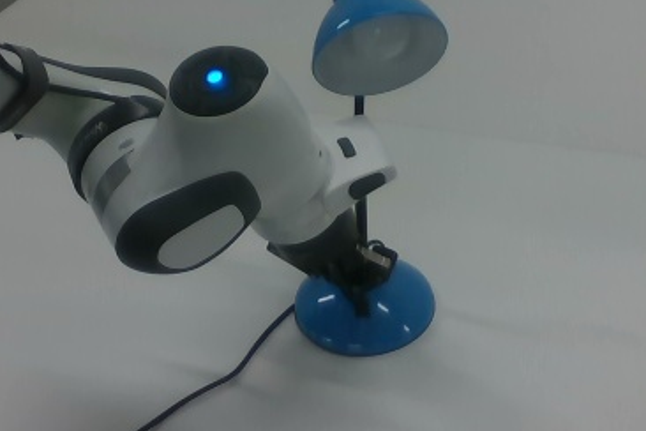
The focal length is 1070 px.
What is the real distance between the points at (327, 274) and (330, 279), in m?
0.016
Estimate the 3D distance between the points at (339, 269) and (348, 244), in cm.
4.3
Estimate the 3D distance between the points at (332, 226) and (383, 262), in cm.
8.1
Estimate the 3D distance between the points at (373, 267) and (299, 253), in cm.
8.4
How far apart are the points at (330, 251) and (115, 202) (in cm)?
21.1
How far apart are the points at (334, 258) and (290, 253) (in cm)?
3.9
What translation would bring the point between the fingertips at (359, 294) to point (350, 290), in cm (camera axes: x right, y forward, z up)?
-1.1, -3.3, 0.7
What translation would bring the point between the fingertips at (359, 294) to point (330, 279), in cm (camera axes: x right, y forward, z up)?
-3.0, -4.0, 1.8
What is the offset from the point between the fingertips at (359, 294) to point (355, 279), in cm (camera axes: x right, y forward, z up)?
-0.8, -5.0, 1.9
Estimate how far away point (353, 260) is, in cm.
93.2
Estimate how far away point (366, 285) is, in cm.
97.1
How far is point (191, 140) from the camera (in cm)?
75.3
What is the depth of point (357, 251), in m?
0.933
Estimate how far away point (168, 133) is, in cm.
76.0
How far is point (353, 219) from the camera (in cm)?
91.8
